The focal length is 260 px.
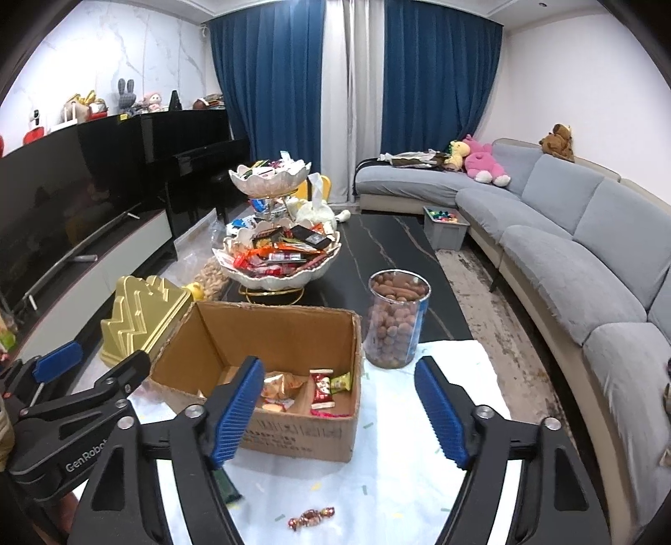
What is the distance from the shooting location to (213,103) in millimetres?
1850

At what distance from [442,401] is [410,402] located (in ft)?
1.051

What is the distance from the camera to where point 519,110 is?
165.6 cm

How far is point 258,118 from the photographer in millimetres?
2038

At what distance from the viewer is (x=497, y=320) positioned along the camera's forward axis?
1079mm

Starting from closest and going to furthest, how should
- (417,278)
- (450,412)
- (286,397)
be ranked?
(450,412) < (286,397) < (417,278)

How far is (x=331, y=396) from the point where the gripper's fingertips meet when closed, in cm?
26.0

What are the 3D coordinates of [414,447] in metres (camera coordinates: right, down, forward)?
(0.105, 0.222, 0.303)

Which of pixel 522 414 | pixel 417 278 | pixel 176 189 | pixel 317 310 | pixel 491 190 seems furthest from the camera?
pixel 491 190

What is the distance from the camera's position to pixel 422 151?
225.0 centimetres

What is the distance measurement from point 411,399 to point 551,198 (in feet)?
5.729

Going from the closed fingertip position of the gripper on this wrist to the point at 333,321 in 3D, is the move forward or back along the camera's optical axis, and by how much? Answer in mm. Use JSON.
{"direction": "forward", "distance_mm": 198}

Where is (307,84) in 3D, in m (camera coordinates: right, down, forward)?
(-0.297, -1.911, 1.847)

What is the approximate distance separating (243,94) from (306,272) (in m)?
2.557

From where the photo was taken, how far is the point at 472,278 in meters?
1.376

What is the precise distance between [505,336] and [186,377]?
1.195 meters

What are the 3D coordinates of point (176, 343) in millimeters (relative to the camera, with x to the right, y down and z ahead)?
(-210, 71, 281)

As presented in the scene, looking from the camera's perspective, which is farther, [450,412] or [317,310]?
[317,310]

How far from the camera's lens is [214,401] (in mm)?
81

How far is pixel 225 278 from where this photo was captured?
2.037 ft

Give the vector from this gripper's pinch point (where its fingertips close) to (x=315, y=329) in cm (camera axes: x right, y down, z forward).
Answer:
(-3.3, 1.8, 20.8)

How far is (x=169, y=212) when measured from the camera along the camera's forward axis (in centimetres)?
142.2

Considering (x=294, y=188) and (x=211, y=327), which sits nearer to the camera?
(x=211, y=327)

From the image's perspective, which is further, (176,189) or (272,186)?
(176,189)

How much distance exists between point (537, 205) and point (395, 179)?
1.069m

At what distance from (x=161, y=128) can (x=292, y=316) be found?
1959 mm

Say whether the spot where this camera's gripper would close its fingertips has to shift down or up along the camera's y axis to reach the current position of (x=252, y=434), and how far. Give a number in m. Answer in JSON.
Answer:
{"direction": "down", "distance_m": 0.128}
